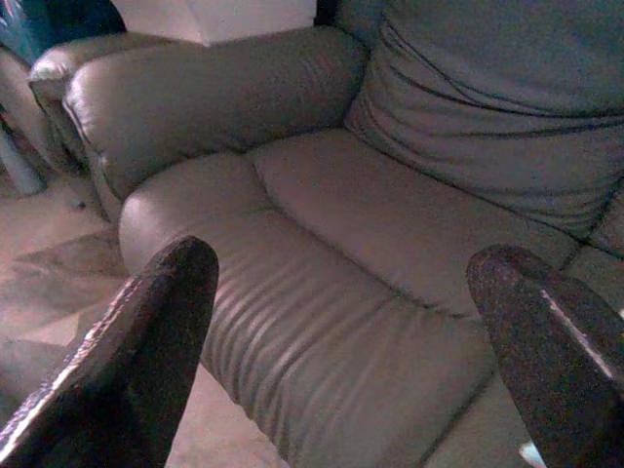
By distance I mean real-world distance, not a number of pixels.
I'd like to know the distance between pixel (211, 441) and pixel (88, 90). 26.4 inches
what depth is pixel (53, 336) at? 37.5 inches
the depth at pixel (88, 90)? 25.2 inches
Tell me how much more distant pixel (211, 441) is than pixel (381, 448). 16.3 inches
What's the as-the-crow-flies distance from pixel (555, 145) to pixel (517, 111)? 3.2 inches
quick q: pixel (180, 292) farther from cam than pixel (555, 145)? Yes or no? no
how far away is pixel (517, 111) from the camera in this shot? 25.2 inches
